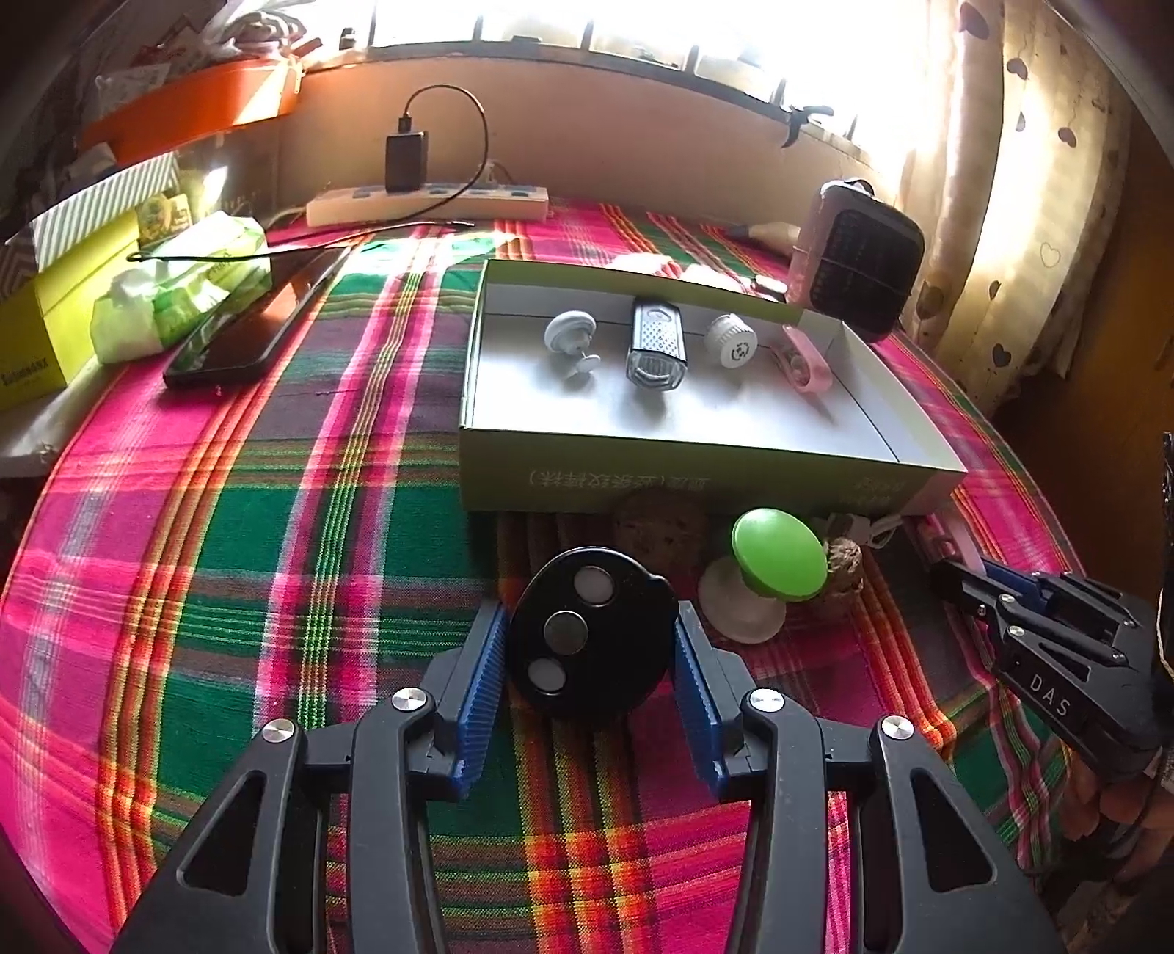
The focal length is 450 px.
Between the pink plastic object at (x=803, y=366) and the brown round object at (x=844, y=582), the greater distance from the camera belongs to the pink plastic object.
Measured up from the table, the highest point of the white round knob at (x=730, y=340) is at 1in.
